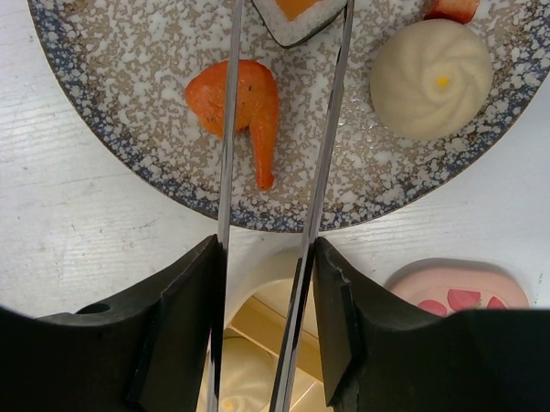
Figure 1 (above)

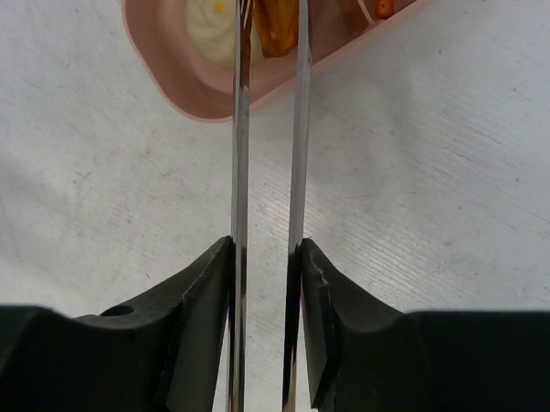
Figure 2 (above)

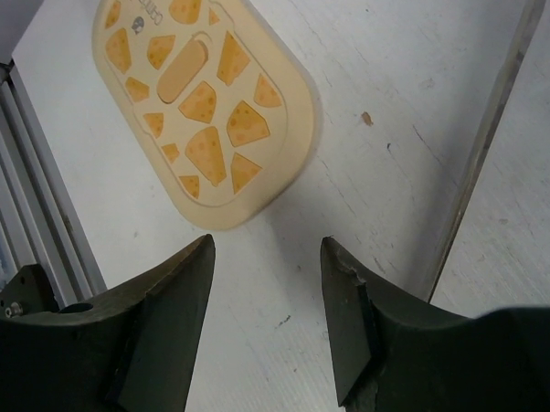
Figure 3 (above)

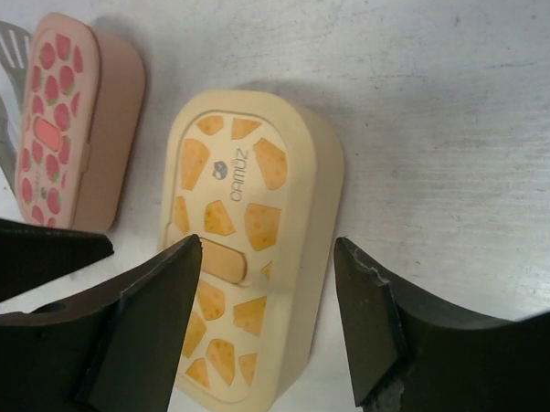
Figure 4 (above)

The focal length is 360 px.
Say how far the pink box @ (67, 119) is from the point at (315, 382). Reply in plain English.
The straight-line distance between the pink box @ (67, 119) and the point at (315, 382) is 267 mm.
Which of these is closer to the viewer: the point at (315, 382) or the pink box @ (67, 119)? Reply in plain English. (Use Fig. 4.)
Of the point at (315, 382) and the pink box @ (67, 119), the shallower in depth is the point at (315, 382).
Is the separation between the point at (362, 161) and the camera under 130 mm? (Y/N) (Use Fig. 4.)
N
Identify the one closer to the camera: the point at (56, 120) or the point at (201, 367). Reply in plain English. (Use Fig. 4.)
Of the two, the point at (56, 120) and the point at (201, 367), the one nearest the camera is the point at (201, 367).
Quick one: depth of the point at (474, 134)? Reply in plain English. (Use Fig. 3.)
The point at (474, 134) has a depth from the camera of 142 mm.
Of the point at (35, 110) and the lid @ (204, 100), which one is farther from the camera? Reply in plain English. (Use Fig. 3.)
Of the lid @ (204, 100) and the point at (35, 110), the one farther from the camera is the point at (35, 110).
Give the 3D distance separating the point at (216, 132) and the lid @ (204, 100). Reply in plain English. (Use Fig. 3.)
Taking depth into account, the point at (216, 132) and the lid @ (204, 100) are 20 mm apart.
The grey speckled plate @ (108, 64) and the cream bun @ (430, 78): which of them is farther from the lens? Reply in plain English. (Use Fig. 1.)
Between the grey speckled plate @ (108, 64) and the cream bun @ (430, 78), the more distant from the lens is the grey speckled plate.
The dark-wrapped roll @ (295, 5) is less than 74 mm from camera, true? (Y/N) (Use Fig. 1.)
N
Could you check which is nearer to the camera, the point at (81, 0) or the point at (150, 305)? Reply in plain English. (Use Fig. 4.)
Of the point at (81, 0) and the point at (150, 305), the camera is closer to the point at (150, 305).
